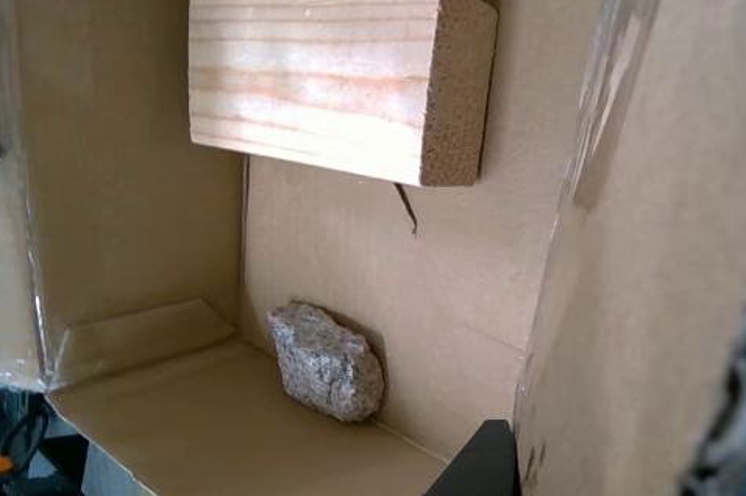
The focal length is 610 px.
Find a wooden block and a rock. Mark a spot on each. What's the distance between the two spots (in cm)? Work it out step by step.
Wooden block: at (355, 77), depth ≈ 19.8 cm
Rock: at (331, 372), depth ≈ 27.6 cm
Gap in the image plane ≈ 10.3 cm
Depth gap = 27.6 − 19.8 = 7.8 cm
Straight-line distance = √(gap in the image plane² + depth gap²) = √(10.3² + 7.8²) = 12.9 cm
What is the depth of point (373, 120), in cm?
19.9
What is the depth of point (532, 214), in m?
0.218
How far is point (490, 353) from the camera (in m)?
0.248
